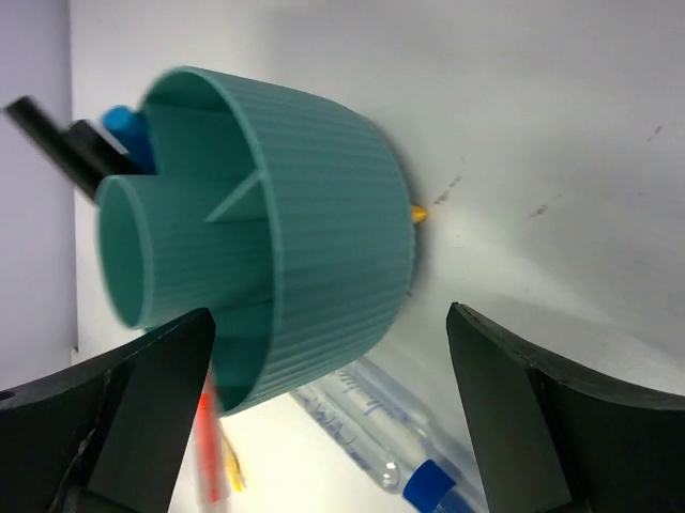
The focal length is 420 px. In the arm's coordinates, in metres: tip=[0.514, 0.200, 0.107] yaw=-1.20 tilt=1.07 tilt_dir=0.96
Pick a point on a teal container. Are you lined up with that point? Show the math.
Teal container: at (295, 165)
Going straight down, the gripper lands at: (329, 314)
Offset right in the picture ≈ -0.008 m
Offset up in the picture ≈ 0.052 m
Picture right, in the arm's axes = (cos(yaw), sin(yaw)) = (cos(-1.20), sin(-1.20)) = (0.362, -0.932)
Picture up, in the arm's axes = (-sin(yaw), cos(yaw)) = (0.932, 0.362)
Move = offset right × picture right + offset up × picture up = -0.008 × (0.362, -0.932) + 0.052 × (0.932, 0.362) = (0.046, 0.026) m
Goal = tip + move = (0.514, 0.200) + (0.046, 0.026) = (0.560, 0.226) m
Distance to move = √(0.046² + 0.026²) = 0.053 m
Lined up (within 0.02 m)? 0.053 ≥ 0.02, so no
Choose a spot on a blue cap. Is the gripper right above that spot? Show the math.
Blue cap: at (429, 485)
Going straight down, the gripper lands at: (329, 314)
Offset right in the picture ≈ 0.001 m
Offset up in the picture ≈ -0.089 m
Picture right, in the arm's axes = (cos(yaw), sin(yaw)) = (cos(-1.20), sin(-1.20)) = (0.362, -0.932)
Picture up, in the arm's axes = (-sin(yaw), cos(yaw)) = (0.932, 0.362)
Move = offset right × picture right + offset up × picture up = 0.001 × (0.362, -0.932) + (-0.089) × (0.932, 0.362) = (-0.083, -0.033) m
Goal = tip + move = (0.514, 0.200) + (-0.083, -0.033) = (0.431, 0.167) m
Distance to move = √((-0.083)² + (-0.033)²) = 0.089 m
Lined up (within 0.02 m)? 0.089 ≥ 0.02, so no
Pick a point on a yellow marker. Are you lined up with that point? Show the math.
Yellow marker: at (420, 213)
Going straight down, the gripper lands at: (329, 314)
Offset right in the picture ≈ -0.010 m, ignoring height (the point only appears right of the landing spot because of the viewpoint)
Offset up in the picture ≈ 0.038 m
Picture right, in the arm's axes = (cos(yaw), sin(yaw)) = (cos(-1.20), sin(-1.20)) = (0.362, -0.932)
Picture up, in the arm's axes = (-sin(yaw), cos(yaw)) = (0.932, 0.362)
Move = offset right × picture right + offset up × picture up = -0.010 × (0.362, -0.932) + 0.038 × (0.932, 0.362) = (0.032, 0.023) m
Goal = tip + move = (0.514, 0.200) + (0.032, 0.023) = (0.546, 0.223) m
Distance to move = √(0.032² + 0.023²) = 0.039 m
Lined up (within 0.02 m)? 0.039 ≥ 0.02, so no
